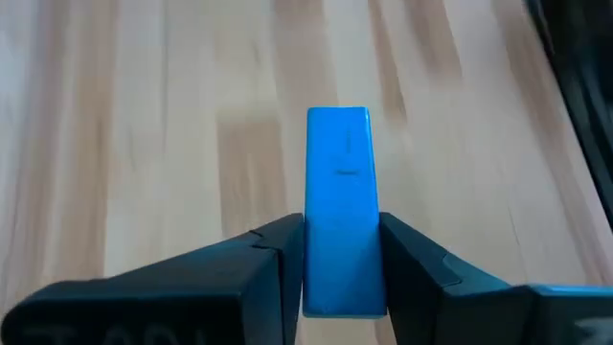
Query: How far off is point (x=199, y=158) from whoever took this picture?
Result: Maybe 0.225 m.
Query: Point (x=554, y=224) — depth?
Result: Somewhere near 0.182 m.
Query: Can you tell how far point (x=434, y=130) is from the camera?
Result: Estimated at 0.206 m.
